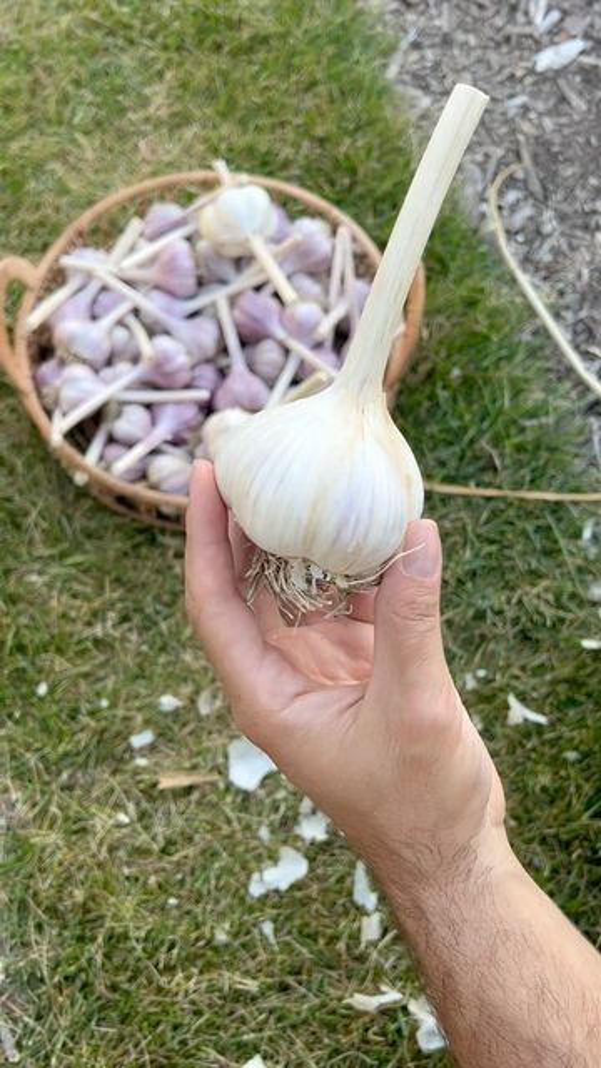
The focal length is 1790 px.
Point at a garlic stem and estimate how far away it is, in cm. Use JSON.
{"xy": [408, 242], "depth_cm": 55.8}
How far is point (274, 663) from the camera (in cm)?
61.8
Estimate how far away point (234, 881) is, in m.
0.80
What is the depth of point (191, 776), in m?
0.82
